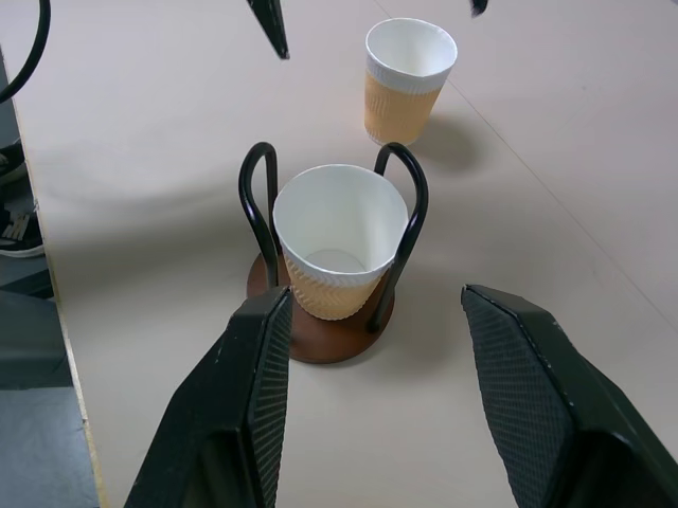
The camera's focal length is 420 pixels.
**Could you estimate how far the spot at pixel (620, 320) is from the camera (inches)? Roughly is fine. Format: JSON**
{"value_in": 12}

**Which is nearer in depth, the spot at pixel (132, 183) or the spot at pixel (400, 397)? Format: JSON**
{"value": "spot at pixel (400, 397)"}

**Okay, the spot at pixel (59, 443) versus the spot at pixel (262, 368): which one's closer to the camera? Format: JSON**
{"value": "spot at pixel (262, 368)"}

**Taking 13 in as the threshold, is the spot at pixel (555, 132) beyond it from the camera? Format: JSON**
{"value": true}

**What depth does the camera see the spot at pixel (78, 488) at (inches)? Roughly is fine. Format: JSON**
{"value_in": 36}

